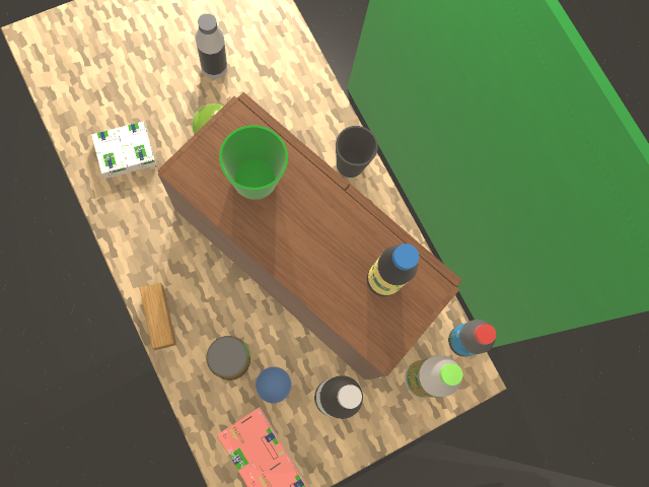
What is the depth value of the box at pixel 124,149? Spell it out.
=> Forty-four inches.
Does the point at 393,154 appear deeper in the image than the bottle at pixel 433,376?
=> Yes.
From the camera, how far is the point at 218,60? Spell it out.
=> Forty-four inches.
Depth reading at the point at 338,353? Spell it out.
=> Forty-two inches.
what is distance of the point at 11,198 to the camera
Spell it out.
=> Eighty-one inches.
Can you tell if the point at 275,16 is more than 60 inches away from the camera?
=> No.
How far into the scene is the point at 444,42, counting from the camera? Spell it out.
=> Fifty-eight inches.
